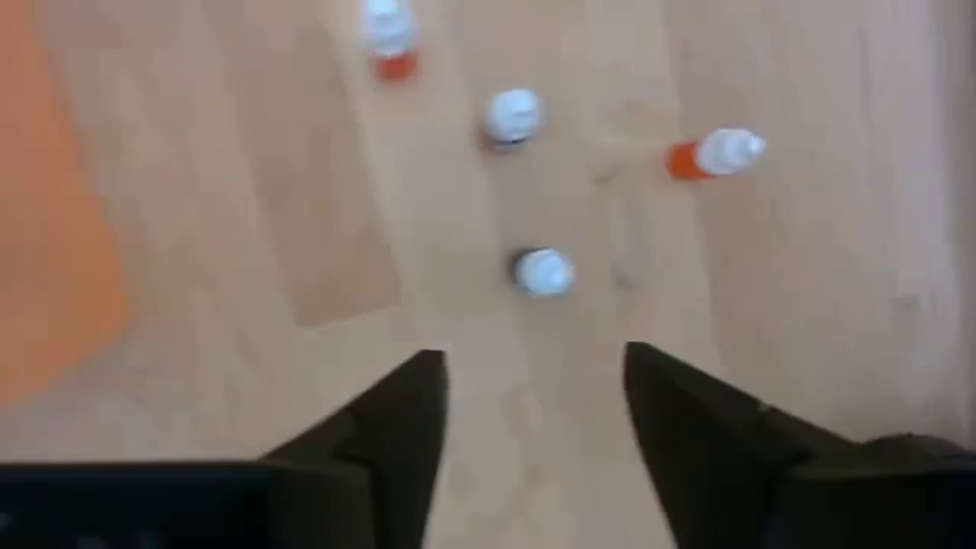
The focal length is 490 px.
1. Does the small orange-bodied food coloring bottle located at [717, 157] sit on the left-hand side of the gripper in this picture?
nope
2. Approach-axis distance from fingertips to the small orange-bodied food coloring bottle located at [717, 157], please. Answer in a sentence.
Projected onto the approach axis, the distance from the fingertips to the small orange-bodied food coloring bottle located at [717, 157] comes to 9.6 centimetres.
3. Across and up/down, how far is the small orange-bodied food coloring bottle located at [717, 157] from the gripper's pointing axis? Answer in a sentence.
In the tool frame, pointing the fingers straight at the small orange-bodied food coloring bottle located at [717, 157] calls for a shift of 7.6 centimetres to the right and 3.3 centimetres up.
